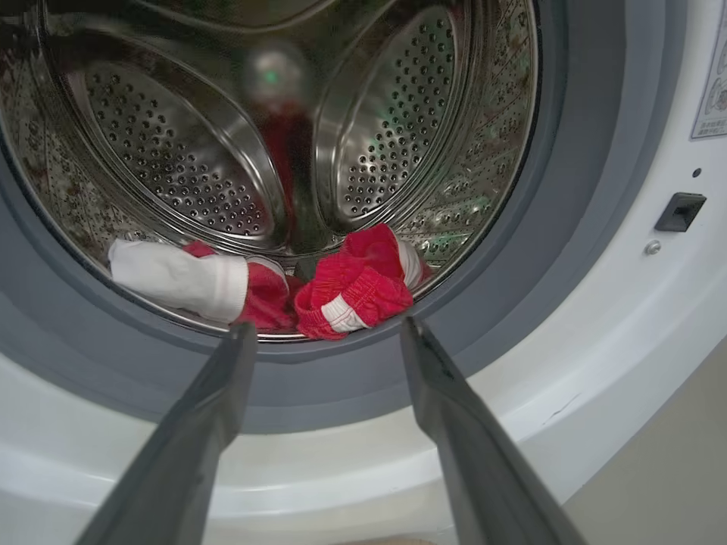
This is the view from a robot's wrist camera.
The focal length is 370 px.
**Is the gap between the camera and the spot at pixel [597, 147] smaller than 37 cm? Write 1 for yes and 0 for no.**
1

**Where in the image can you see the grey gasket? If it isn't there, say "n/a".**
[560, 250]

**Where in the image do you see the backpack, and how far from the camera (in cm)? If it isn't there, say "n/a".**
n/a

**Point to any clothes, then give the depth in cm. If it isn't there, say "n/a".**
[351, 291], 26.4 cm

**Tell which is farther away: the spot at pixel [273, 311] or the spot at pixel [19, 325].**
the spot at pixel [273, 311]

